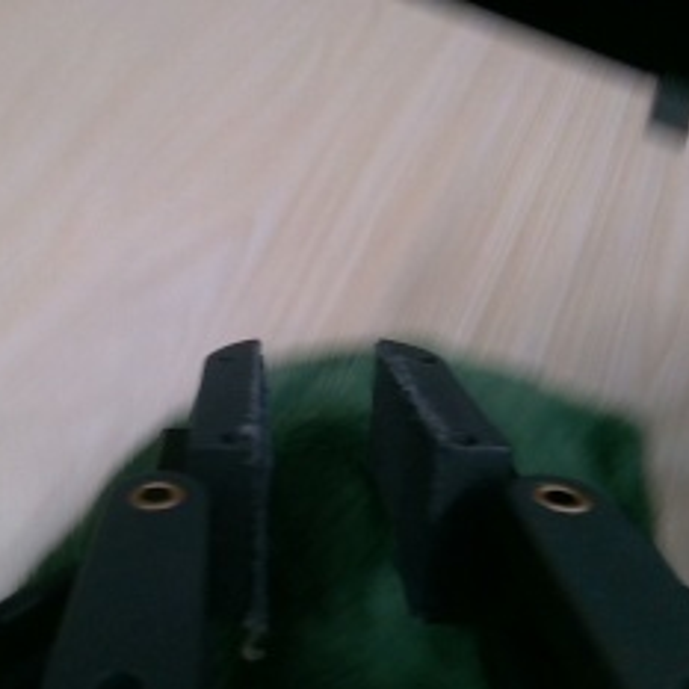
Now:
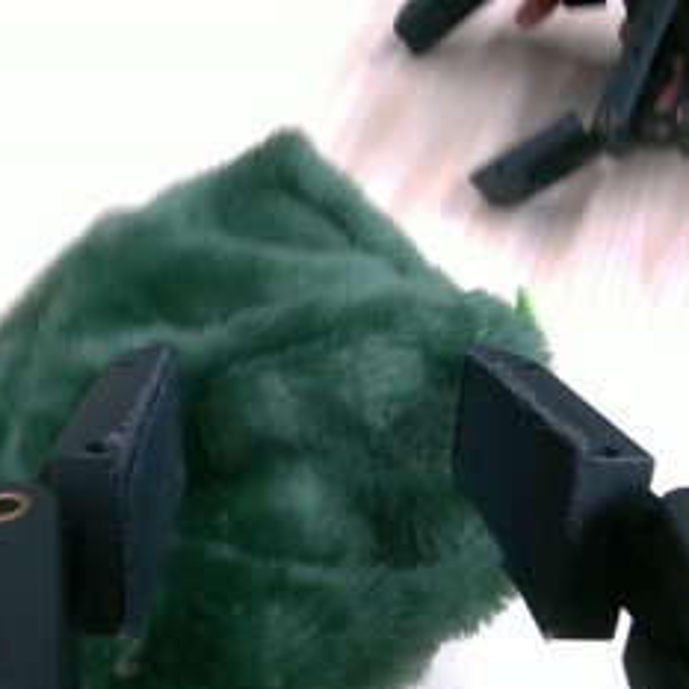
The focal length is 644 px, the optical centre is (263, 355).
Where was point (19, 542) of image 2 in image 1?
on the gripper
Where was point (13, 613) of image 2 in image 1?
on the gripper
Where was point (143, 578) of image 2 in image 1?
on the gripper
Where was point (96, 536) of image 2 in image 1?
on the gripper
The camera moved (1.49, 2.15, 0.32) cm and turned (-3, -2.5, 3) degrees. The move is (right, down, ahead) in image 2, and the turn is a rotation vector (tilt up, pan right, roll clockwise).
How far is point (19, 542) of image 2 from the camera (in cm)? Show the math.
Same point in image 1: it moves with the camera, so can't triangulate
Depth by eye ≈ 6.2 cm
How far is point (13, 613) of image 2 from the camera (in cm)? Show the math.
Same point in image 1: it moves with the camera, so can't triangulate
Depth by eye ≈ 5.3 cm
